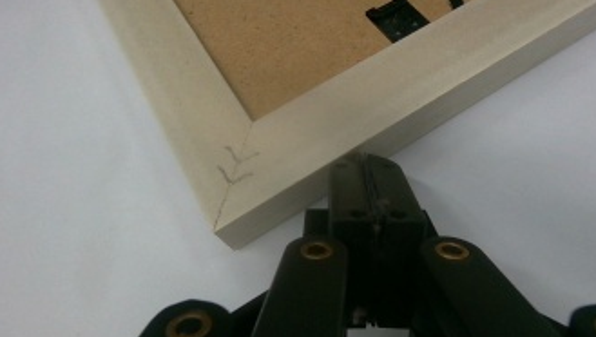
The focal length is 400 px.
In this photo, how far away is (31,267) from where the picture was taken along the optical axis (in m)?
0.123

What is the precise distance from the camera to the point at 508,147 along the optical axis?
11.6cm

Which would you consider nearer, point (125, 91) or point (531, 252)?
point (531, 252)

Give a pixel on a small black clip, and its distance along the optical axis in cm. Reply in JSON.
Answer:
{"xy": [397, 15], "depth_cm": 15.1}

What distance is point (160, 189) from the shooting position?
129 mm

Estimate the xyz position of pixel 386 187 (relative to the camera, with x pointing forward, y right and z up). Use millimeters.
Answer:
(85, 19, -4)

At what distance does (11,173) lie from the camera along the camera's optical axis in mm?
139

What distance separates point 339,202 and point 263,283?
0.029 m

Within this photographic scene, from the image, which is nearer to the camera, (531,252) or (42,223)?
(531,252)

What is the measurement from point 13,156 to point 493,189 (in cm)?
15.9

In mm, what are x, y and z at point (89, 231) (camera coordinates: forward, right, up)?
(125, -64, -19)

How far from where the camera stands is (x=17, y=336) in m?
0.114

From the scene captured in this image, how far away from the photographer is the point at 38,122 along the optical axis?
148 mm

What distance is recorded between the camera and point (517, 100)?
124 mm

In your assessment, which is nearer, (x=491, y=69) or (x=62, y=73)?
(x=491, y=69)

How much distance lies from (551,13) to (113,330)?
0.514 feet

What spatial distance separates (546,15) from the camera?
11.5cm

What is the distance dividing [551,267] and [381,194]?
5.5cm
